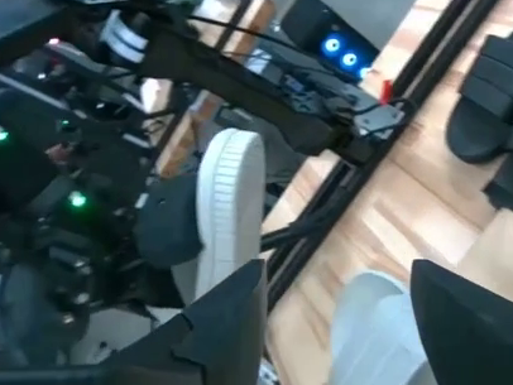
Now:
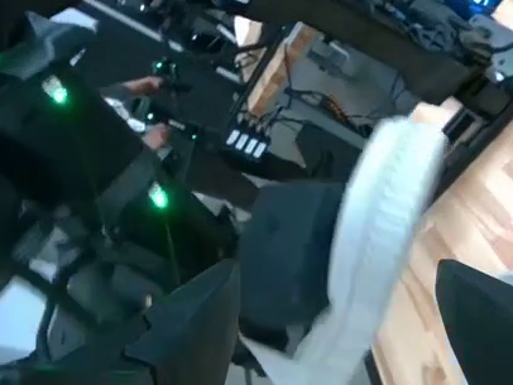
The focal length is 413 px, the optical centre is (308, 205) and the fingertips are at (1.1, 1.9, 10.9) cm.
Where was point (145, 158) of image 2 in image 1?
[63, 176]
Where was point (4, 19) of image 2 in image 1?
out of view
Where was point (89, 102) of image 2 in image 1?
[20, 142]
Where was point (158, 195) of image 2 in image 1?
[76, 197]
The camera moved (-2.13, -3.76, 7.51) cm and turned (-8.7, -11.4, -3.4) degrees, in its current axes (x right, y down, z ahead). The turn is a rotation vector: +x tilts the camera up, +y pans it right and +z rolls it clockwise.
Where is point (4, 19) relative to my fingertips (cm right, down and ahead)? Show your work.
Same point in image 1: out of view, so can't triangulate
Depth ≈ 16.9 cm
Right of the camera ≈ -12.6 cm
Down from the camera ≈ -7.7 cm
Offset = (right, down, depth) - fingertips = (-12.6, -7.7, 16.9) - (1.1, 1.9, 10.9) = (-13.7, -9.6, 6.0) cm
Between the fingers? no
